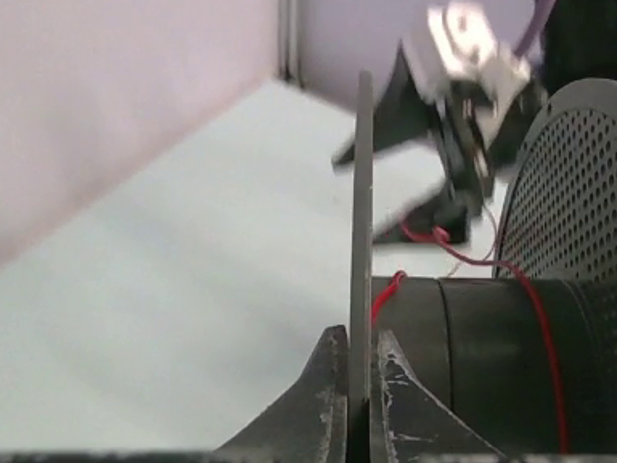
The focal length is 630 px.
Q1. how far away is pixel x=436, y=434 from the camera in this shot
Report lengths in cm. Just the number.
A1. 8.1

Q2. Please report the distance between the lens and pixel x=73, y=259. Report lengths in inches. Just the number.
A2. 28.9

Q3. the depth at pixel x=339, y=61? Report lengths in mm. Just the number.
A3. 1010

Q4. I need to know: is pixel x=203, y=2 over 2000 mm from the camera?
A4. Nope.

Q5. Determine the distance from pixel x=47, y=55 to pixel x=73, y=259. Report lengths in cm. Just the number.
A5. 21.9

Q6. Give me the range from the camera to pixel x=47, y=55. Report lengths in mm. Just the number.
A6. 672

